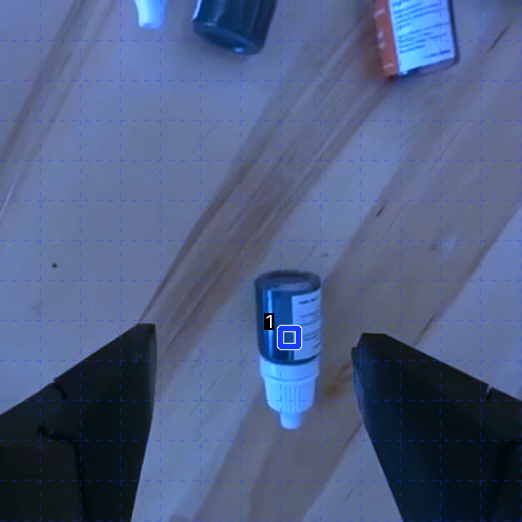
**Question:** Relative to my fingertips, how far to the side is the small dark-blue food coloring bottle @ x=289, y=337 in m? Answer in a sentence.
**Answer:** Taken left-right from the claw, the small dark-blue food coloring bottle @ x=289, y=337 is located 0.010 metres right.

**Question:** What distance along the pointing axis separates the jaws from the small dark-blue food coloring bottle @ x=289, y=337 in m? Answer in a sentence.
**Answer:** Only counting the approach direction, the small dark-blue food coloring bottle @ x=289, y=337 is forward of the fingertip plane by 0.021 metres.

